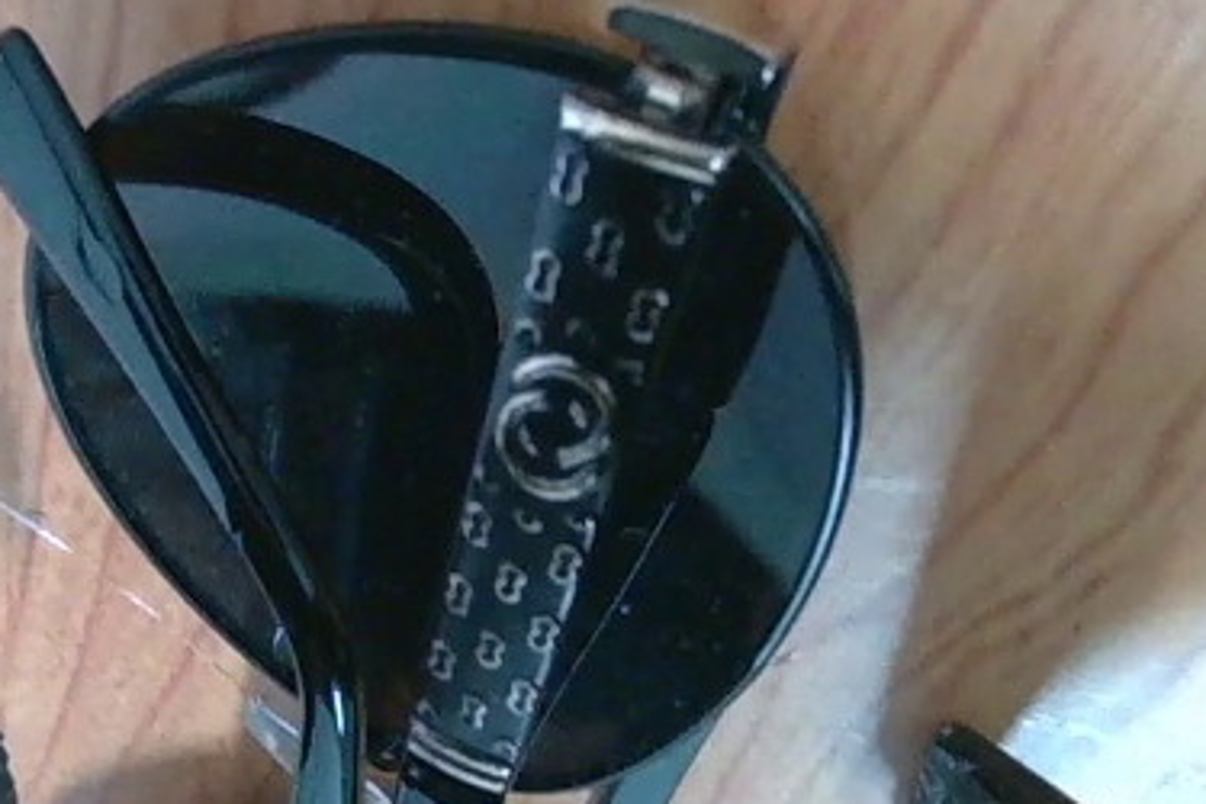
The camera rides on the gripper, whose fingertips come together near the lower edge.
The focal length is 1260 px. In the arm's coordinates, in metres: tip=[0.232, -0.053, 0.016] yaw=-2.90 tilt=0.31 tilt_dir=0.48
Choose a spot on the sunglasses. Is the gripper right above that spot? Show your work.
Sunglasses: pixel (445, 448)
Spot straight below the gripper: (462, 770)
Error right in the picture ~ -0.001 m
Error up in the picture ~ 0.029 m
Picture right, in the arm's axes = (cos(yaw), sin(yaw)) = (cos(-2.90), sin(-2.90)) = (-0.971, -0.239)
Picture up, in the arm's axes = (-sin(yaw), cos(yaw)) = (0.239, -0.971)
Move = error right * picture right + error up * picture up = -0.001 * (-0.971, -0.239) + 0.029 * (0.239, -0.971) = (0.008, -0.028) m
New position = tip + move = (0.232, -0.053) + (0.008, -0.028) = (0.240, -0.081) m
Distance to move = sqrt(0.008**2 + (-0.028)**2) = 0.029 m
Lined up (within 0.02 m)? 0.029 >= 0.02, so no
